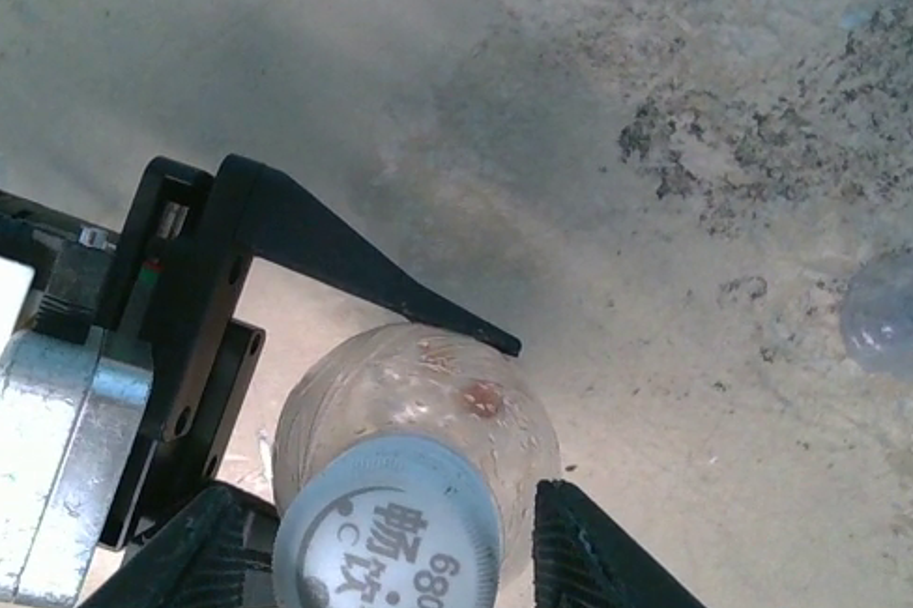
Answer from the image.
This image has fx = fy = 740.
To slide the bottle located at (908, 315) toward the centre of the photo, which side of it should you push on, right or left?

right

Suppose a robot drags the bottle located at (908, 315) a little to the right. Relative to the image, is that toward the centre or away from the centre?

away from the centre

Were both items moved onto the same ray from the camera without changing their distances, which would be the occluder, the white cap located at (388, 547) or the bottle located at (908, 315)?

the white cap

